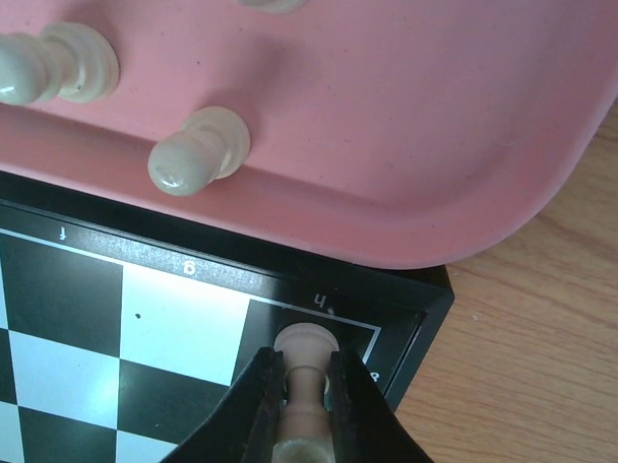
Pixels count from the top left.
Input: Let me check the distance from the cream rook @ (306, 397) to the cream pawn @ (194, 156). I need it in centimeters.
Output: 5.5 cm
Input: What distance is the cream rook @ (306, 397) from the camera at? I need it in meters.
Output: 0.086 m
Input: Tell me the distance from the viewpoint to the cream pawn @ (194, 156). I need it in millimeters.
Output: 71 mm
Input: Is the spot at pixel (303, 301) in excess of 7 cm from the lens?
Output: Yep
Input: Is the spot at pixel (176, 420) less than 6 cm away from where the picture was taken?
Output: Nope
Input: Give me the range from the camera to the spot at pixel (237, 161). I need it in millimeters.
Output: 88 mm
